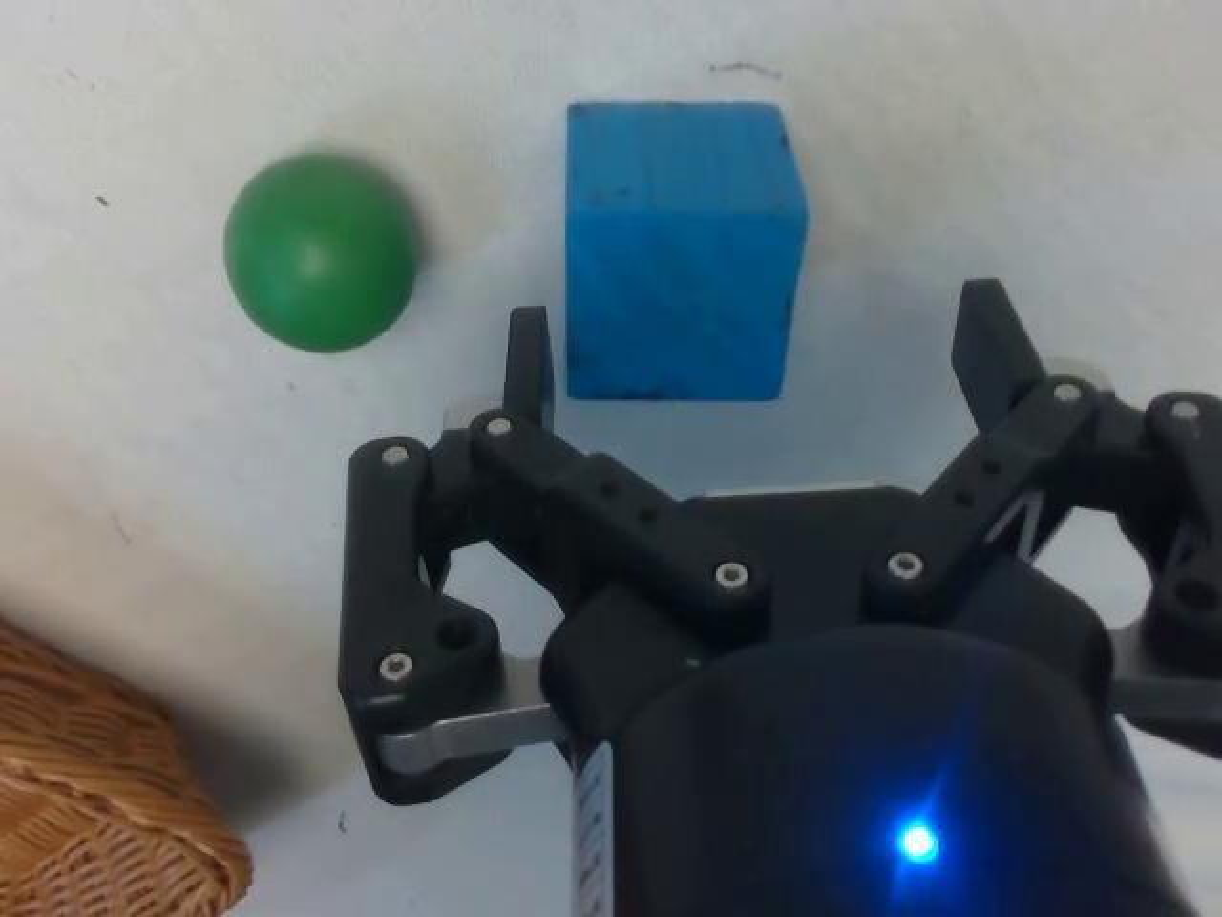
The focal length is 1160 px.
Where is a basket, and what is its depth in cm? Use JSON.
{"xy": [105, 803], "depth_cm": 35.2}
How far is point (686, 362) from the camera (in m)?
0.256
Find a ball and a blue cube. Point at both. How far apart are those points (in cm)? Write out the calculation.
Ball: pixel (319, 251), depth ≈ 24.8 cm
Blue cube: pixel (680, 247), depth ≈ 23.7 cm
Difference in the image plane ≈ 7.6 cm
Depth difference = 24.8 − 23.7 = 1.1 cm
Total distance = √(difference in the image plane² + depth difference²) = √(7.6² + 1.1²) = 7.7 cm
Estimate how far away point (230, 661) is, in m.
0.401
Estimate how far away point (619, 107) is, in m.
0.267
